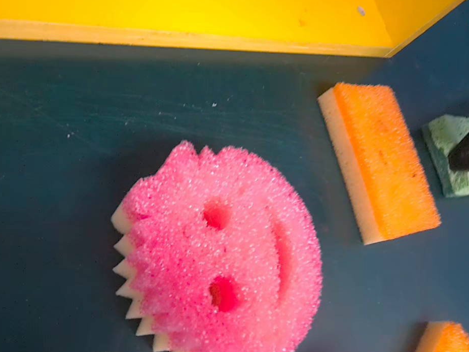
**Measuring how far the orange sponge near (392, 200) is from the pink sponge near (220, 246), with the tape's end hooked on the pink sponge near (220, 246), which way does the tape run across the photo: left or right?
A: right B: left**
A: right

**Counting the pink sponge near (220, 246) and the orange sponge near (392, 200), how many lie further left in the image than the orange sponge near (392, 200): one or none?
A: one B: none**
A: one

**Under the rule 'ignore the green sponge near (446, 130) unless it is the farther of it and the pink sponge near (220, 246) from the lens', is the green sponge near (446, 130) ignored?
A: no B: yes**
A: no

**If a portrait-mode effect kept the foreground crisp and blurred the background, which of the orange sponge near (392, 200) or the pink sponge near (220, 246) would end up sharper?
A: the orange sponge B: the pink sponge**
B: the pink sponge

